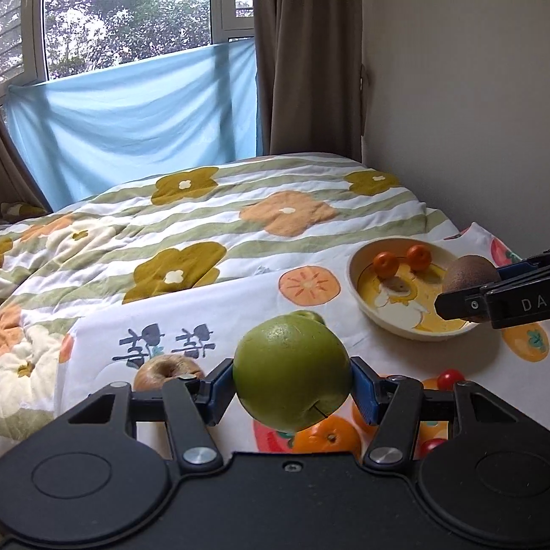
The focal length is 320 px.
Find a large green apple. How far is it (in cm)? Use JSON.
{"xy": [292, 375], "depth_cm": 11.7}
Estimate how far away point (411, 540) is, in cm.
3.8
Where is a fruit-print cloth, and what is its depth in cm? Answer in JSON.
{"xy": [548, 369], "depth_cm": 31.1}
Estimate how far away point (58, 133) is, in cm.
108.8
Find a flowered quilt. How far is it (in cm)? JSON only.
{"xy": [184, 229], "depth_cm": 90.7}
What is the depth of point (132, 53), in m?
1.032
